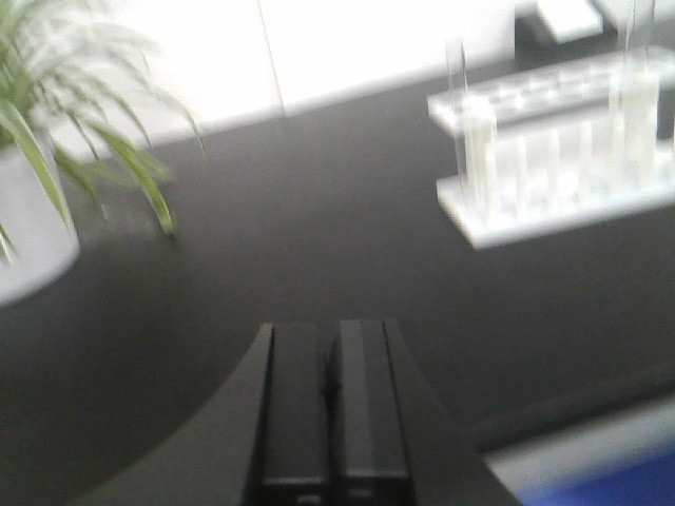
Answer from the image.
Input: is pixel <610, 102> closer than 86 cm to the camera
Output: Yes.
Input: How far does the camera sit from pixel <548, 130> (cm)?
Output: 45.4 cm.
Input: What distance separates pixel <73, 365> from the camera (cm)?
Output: 40.4 cm.
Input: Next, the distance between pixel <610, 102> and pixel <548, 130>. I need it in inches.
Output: 2.3 in.
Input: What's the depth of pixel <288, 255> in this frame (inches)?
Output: 19.3 in.
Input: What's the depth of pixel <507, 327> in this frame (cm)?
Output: 35.5 cm.
